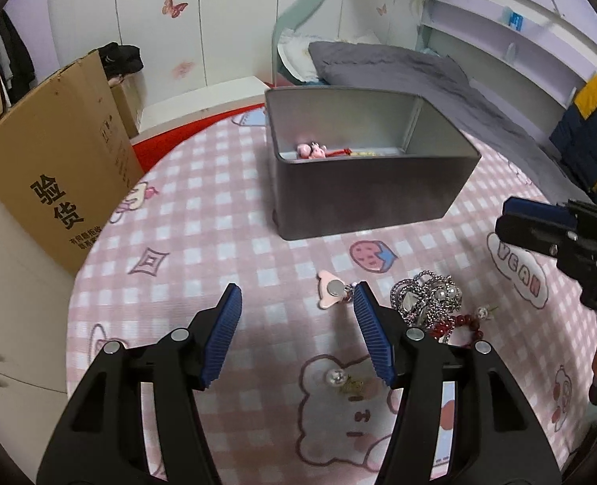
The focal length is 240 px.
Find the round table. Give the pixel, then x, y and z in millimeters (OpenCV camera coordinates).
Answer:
(225, 234), at (-51, -5, 165)

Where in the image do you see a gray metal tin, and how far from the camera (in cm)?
[365, 202], 14.5 cm

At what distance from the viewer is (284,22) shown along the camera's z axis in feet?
2.866

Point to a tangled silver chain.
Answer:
(424, 298)

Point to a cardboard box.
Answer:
[54,163]

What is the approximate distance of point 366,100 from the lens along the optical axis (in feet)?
0.574

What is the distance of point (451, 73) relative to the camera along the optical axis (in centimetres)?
99.8

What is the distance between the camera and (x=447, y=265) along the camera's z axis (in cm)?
15.7

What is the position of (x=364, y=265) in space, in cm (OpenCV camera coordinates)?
(4.3, 1.5, 15.6)

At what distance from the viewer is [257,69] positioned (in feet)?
3.550

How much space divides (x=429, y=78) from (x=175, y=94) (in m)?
1.319

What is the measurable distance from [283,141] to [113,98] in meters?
0.888

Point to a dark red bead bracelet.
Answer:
[459,322]

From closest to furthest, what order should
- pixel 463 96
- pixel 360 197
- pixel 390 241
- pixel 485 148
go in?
pixel 360 197, pixel 390 241, pixel 485 148, pixel 463 96

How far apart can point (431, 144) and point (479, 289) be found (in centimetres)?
13.0

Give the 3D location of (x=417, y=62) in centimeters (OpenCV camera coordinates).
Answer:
(65.6, -97.1, 94.9)

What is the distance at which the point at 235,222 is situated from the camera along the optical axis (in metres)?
0.171

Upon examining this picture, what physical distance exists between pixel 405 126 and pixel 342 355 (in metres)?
0.206

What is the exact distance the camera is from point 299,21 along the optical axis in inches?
35.20

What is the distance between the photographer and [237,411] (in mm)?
105

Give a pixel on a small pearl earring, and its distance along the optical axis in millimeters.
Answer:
(335, 376), 119 millimeters

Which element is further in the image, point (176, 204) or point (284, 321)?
point (176, 204)

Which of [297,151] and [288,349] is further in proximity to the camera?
[297,151]
